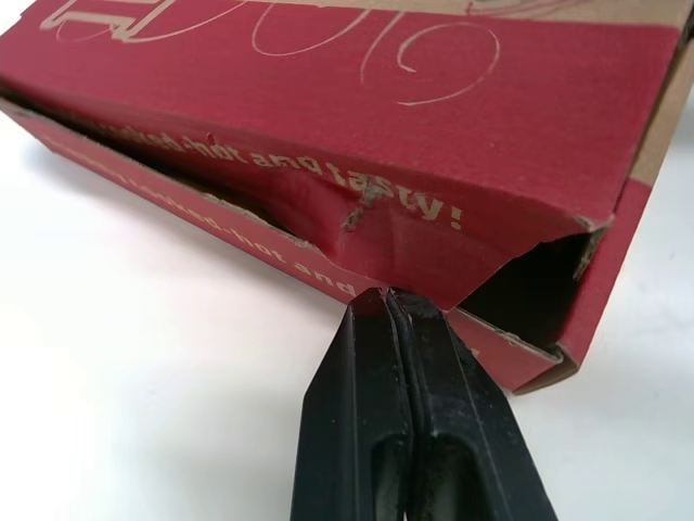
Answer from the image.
Tell me how far into the scene the spot at pixel x=146, y=399 sits, measured from the camera.

122 millimeters

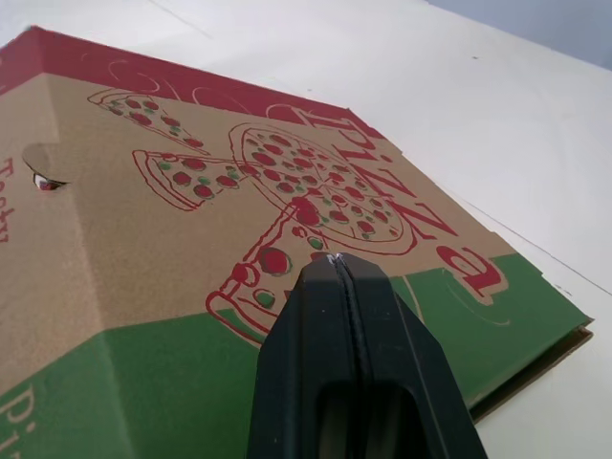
Tell me how far into the scene the spot at pixel x=88, y=368 sits, measured from the camera.

73 millimeters

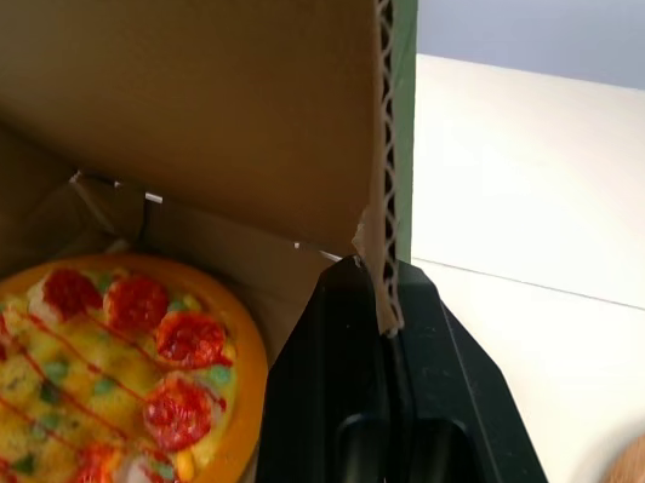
Tell me how far into the scene the spot at pixel x=469, y=337 sits, measured from the camera.

69 millimeters

